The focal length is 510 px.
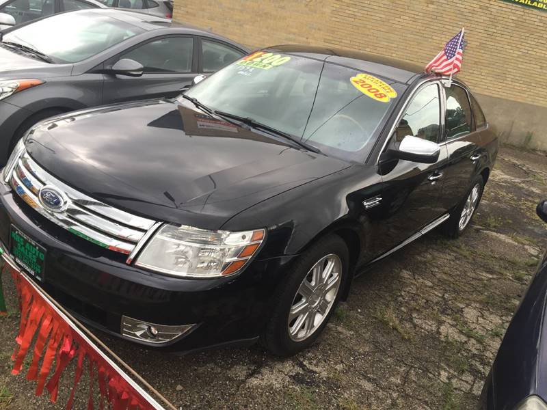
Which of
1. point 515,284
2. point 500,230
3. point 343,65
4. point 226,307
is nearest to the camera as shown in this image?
point 226,307

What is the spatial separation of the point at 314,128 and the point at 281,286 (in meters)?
1.21

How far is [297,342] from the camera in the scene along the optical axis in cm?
279

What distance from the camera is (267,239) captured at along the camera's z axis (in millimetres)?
2305

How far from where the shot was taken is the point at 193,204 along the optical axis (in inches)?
88.4

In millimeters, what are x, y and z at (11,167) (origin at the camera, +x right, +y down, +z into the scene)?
(-1410, -201, 2752)

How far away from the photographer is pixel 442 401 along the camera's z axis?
9.30ft

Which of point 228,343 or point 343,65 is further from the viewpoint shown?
point 343,65

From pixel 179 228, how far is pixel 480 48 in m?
11.4

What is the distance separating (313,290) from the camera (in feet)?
9.04

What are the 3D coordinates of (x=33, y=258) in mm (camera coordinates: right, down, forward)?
(-1100, 246, 2342)

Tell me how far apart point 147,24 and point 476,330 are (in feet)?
14.1

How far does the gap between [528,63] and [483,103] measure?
50.0 inches

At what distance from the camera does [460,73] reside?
1177 centimetres

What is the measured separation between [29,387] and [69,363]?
0.22 m

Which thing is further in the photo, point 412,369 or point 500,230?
point 500,230

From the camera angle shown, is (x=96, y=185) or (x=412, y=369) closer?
(x=96, y=185)

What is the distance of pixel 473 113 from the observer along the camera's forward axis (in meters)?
4.80

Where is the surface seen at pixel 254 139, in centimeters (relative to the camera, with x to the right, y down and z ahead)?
(-12, -39, 303)

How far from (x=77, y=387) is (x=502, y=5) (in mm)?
12032

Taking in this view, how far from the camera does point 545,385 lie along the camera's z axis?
1.74 metres

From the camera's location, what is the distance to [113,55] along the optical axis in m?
4.75

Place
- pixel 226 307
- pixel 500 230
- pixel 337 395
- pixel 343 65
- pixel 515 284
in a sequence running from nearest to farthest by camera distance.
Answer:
1. pixel 226 307
2. pixel 337 395
3. pixel 343 65
4. pixel 515 284
5. pixel 500 230
